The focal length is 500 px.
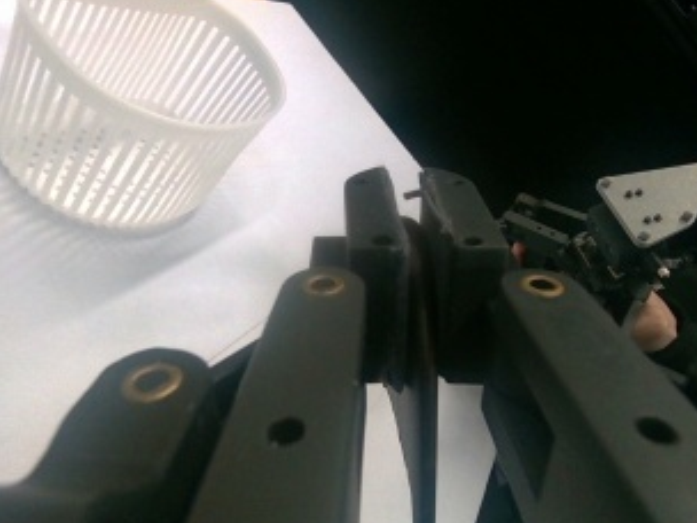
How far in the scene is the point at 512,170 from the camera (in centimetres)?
119.1

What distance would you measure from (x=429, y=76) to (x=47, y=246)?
107.6 centimetres

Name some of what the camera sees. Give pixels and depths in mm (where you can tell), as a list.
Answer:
- comb (413, 425)
- basket (127, 111): 209 mm

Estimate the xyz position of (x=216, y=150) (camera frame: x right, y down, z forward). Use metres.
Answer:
(-0.067, -0.057, 0.257)

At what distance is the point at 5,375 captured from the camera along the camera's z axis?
0.21m

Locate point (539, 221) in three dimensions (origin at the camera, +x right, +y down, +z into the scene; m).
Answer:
(0.143, -0.030, 0.365)

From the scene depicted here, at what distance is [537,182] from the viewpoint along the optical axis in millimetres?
1179

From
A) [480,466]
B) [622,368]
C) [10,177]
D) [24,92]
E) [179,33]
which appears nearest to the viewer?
[622,368]

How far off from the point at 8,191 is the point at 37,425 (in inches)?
4.73

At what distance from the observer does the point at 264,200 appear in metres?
0.38

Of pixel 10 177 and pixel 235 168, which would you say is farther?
pixel 235 168

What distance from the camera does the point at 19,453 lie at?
20.1 cm

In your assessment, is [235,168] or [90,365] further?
[235,168]

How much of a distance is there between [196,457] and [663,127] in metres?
1.26

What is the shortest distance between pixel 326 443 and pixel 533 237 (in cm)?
33.1

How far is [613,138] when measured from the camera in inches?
43.09

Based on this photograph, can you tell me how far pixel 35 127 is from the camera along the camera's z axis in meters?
0.23

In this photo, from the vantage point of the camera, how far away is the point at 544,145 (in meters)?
1.15
